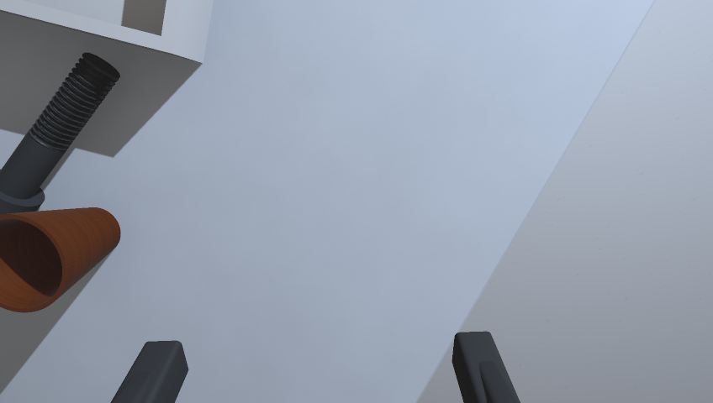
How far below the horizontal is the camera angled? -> roughly 78 degrees
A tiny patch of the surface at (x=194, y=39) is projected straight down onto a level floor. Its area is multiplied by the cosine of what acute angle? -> roughly 90 degrees
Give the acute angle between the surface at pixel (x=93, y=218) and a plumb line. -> roughly 10 degrees
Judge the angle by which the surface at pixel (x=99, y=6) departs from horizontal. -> roughly 0 degrees
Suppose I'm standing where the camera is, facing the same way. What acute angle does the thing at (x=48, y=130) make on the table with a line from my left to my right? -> roughly 48 degrees
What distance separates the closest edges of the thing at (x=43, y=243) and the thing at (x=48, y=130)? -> roughly 1 cm
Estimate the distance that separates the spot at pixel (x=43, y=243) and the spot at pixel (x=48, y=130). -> roughly 6 cm
